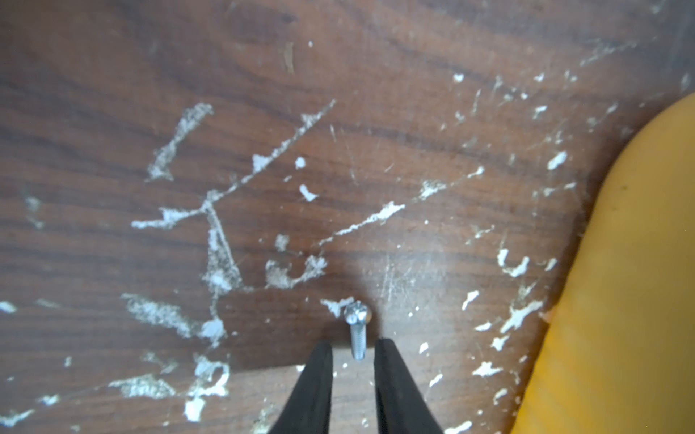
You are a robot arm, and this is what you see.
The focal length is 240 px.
gripper translation to the box located at 621,300 ... Right by 9.3 cm, up by 2.6 cm, back by 0.1 cm
